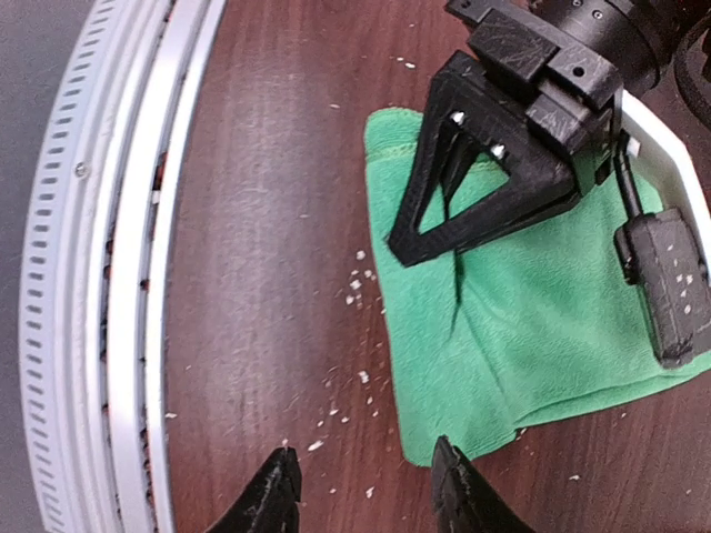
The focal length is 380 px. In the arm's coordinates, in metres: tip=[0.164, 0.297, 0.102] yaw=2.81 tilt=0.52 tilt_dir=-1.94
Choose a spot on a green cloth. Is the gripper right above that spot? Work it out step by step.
Green cloth: at (541, 341)
Spot straight below the gripper: (362, 390)
Gap right in the image ≈ 0.090 m
Gap up in the image ≈ 0.022 m
Image right, in the arm's axes = (cos(yaw), sin(yaw)) = (cos(2.81), sin(2.81)) = (-0.946, 0.326)
Image up, in the arm's axes = (-sin(yaw), cos(yaw)) = (-0.326, -0.946)
Move = gap right * image right + gap up * image up = 0.090 * (-0.946, 0.326) + 0.022 * (-0.326, -0.946) = (-0.092, 0.009) m
Goal = tip + move = (0.164, 0.297) + (-0.092, 0.009) = (0.072, 0.306) m
Length of the move = sqrt((-0.092)^2 + 0.009^2) = 0.092 m
Lined up (within 0.02 m)? 0.092 >= 0.02, so no
